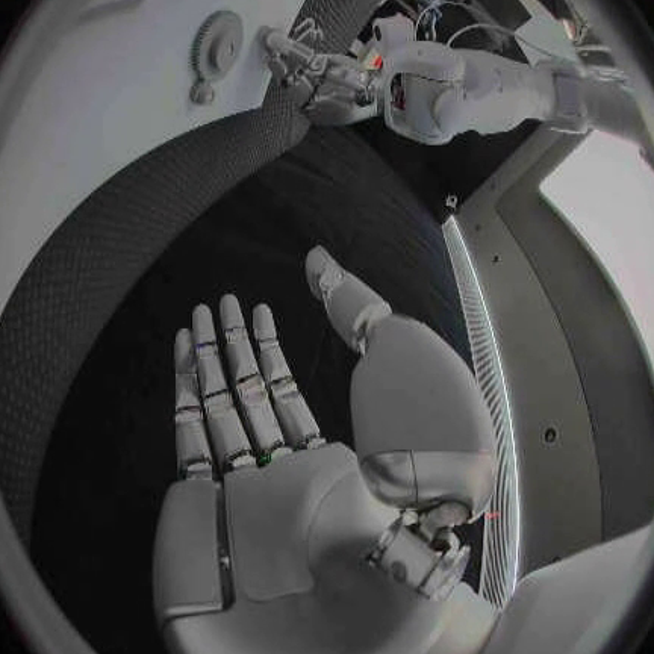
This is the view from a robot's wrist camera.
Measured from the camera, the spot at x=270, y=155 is 433mm away.
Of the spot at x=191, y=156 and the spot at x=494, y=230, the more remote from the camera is the spot at x=494, y=230.
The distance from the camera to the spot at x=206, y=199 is 275mm.
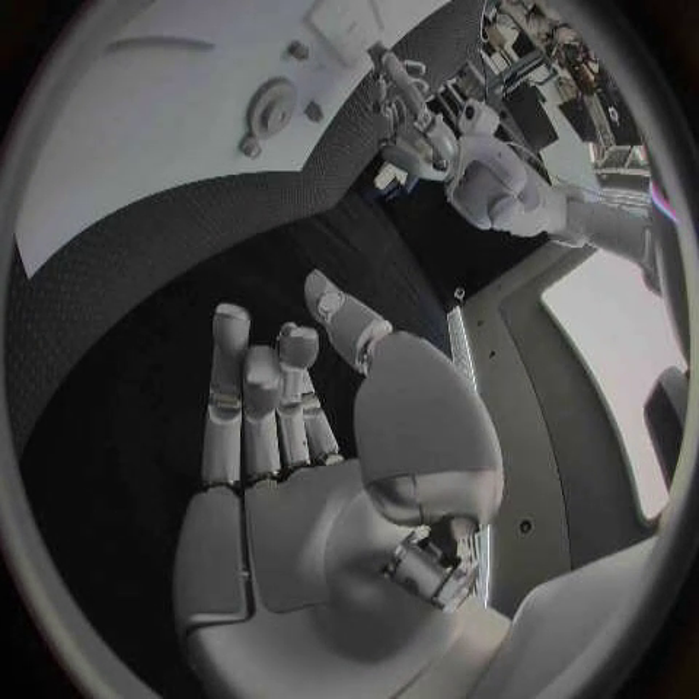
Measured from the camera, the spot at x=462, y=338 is 2569mm away.
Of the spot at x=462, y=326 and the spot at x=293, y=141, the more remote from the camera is the spot at x=462, y=326.
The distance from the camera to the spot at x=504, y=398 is 1715mm.
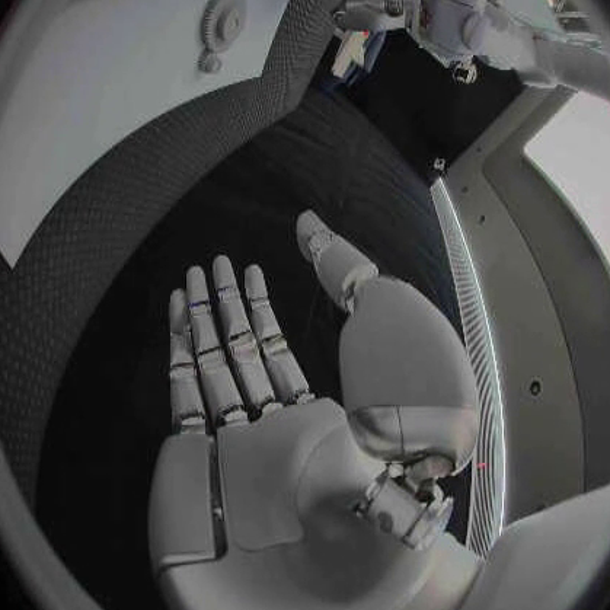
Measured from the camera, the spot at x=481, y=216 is 1673mm away.
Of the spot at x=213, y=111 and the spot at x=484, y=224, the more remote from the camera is the spot at x=484, y=224.
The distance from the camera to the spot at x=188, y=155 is 218mm.
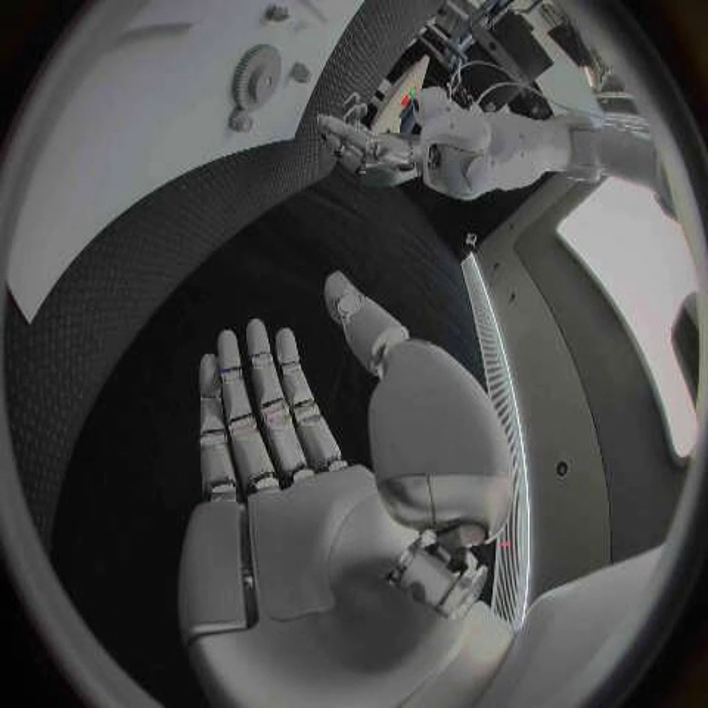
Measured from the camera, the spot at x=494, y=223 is 2219mm away.
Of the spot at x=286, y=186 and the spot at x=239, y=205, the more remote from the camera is the spot at x=286, y=186.
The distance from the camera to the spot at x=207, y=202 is 181mm.
